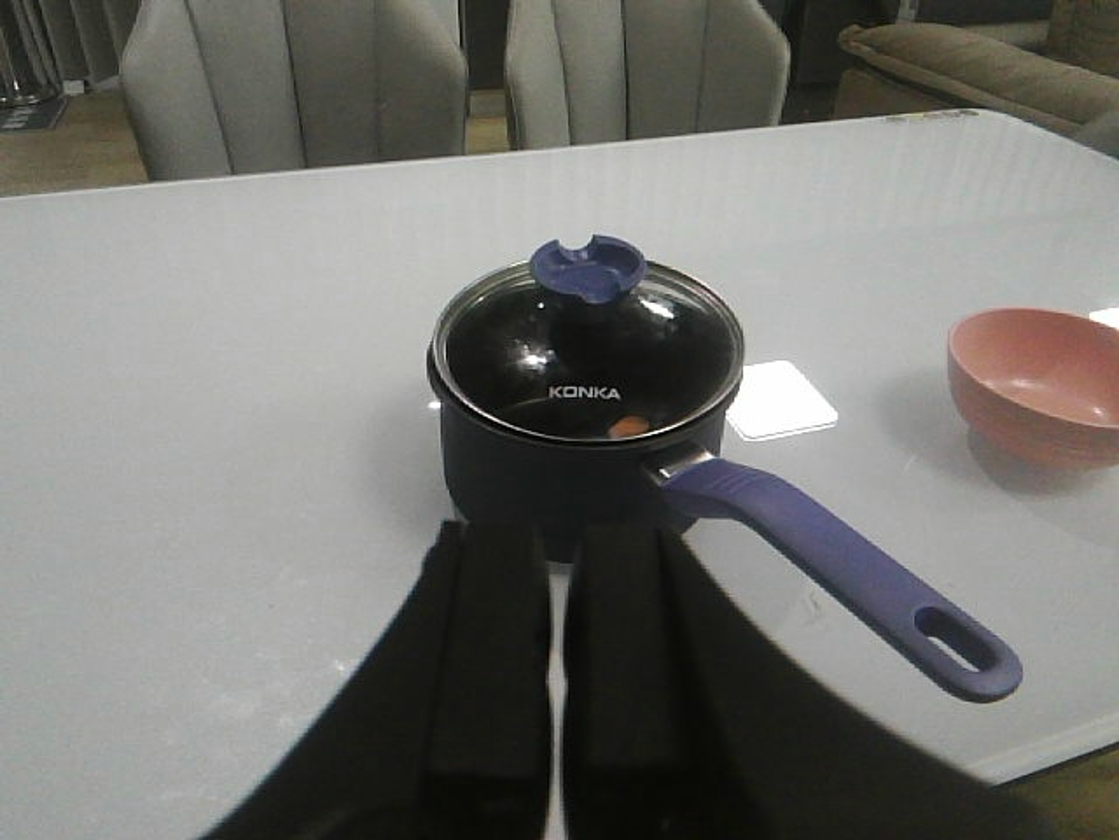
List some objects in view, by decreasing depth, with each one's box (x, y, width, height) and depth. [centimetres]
1. gray upholstered chair: [505, 0, 284, 149], 139.9 cm
2. gray upholstered chair: [121, 0, 346, 180], 126.5 cm
3. pink bowl: [948, 308, 171, 161], 57.5 cm
4. black saucepan: [428, 236, 593, 466], 41.9 cm

